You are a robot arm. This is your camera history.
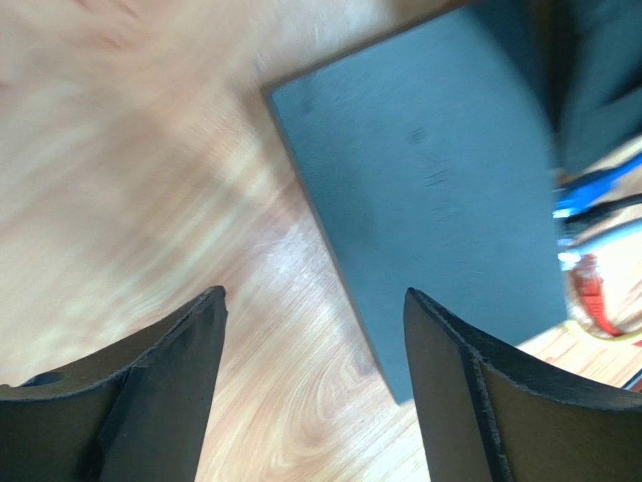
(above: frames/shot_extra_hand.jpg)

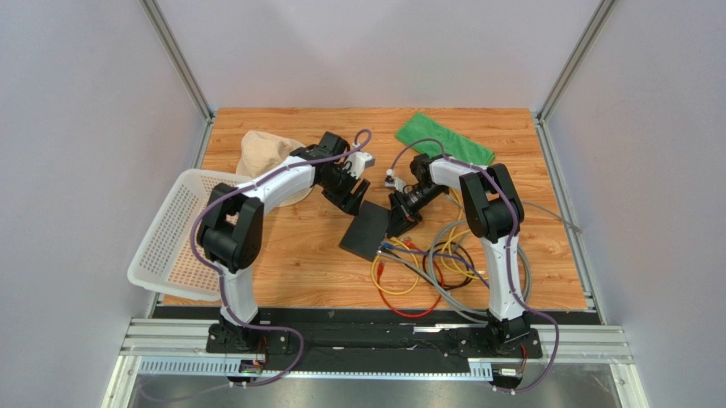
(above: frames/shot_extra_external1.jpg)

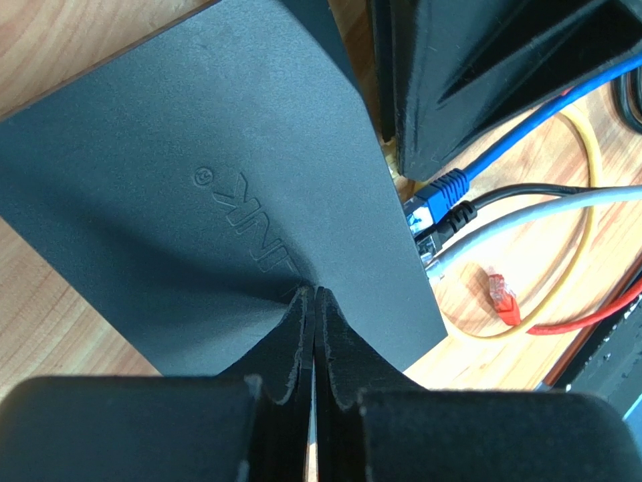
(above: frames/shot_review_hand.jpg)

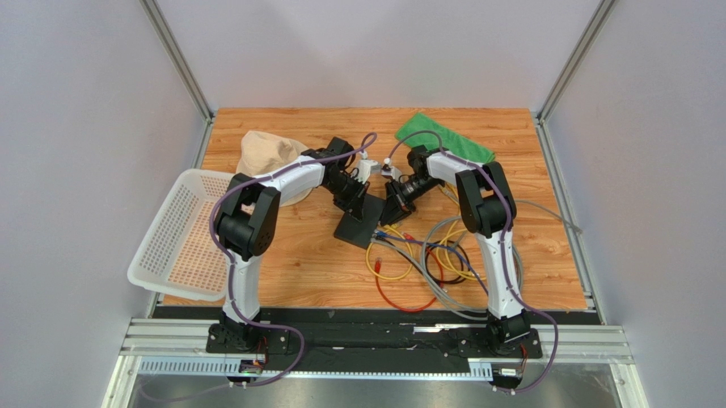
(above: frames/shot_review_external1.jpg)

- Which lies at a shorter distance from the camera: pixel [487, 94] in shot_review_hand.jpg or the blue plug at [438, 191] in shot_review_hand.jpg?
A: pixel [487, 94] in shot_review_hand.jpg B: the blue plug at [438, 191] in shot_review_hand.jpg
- A
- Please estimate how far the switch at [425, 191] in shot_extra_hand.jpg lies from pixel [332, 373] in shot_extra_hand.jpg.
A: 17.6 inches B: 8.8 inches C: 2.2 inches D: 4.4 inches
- D
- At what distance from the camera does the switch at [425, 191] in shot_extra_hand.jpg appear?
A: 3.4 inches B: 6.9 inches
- B
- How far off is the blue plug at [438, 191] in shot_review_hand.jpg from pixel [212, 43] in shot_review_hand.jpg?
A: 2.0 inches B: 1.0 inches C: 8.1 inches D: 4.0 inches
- D
